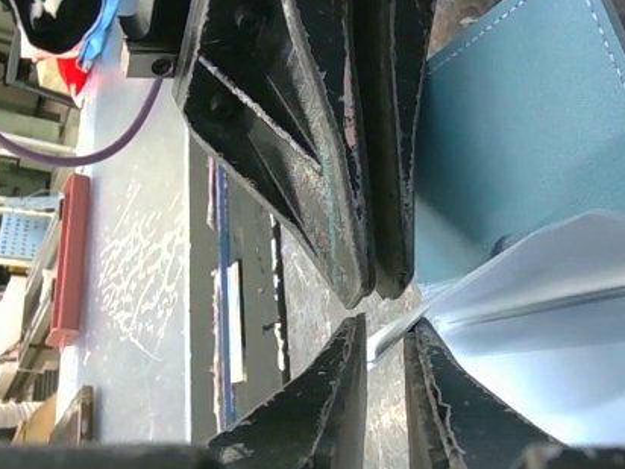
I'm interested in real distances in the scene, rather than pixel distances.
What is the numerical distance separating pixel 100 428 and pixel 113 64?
43.8 cm

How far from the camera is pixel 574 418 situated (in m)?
0.16

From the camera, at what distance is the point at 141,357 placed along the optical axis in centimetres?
51.3

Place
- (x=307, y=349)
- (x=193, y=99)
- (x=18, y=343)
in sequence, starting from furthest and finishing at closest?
(x=18, y=343) → (x=307, y=349) → (x=193, y=99)

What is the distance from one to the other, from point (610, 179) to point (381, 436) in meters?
0.13

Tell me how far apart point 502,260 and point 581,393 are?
39mm

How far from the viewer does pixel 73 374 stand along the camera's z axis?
2.405 feet

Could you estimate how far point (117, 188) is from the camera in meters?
0.68

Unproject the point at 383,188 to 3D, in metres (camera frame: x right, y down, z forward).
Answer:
(0.019, -0.012, 0.170)

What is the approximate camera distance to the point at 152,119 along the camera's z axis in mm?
603

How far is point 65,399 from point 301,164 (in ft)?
2.14

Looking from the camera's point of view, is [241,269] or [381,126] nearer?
[381,126]

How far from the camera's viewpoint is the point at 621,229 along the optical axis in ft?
0.46

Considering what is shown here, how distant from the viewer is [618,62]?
0.468 ft

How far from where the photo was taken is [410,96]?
0.17 meters

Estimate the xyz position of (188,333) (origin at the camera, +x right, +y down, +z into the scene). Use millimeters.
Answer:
(-77, 63, 427)

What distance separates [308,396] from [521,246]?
0.267ft

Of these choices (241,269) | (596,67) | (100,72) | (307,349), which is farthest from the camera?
(100,72)

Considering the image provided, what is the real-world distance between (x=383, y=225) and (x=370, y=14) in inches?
2.10

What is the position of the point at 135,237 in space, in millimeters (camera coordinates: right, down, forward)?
(-150, 3, 588)

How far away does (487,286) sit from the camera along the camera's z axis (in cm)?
17.1

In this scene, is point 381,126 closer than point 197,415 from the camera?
Yes
